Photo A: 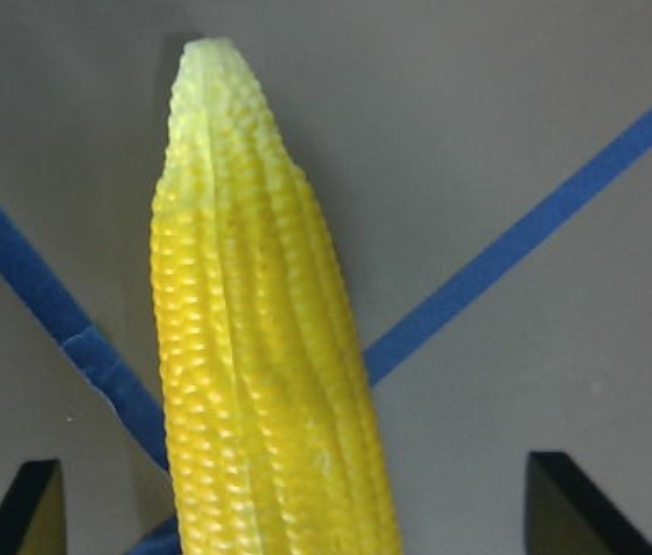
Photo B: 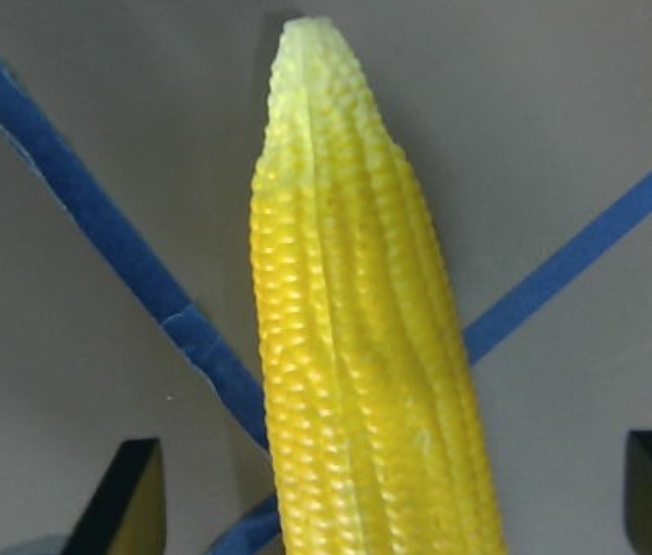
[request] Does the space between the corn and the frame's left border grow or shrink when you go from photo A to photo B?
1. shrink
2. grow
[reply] 2
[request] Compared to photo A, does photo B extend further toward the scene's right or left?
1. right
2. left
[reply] 2
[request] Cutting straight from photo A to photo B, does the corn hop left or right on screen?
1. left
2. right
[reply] 2
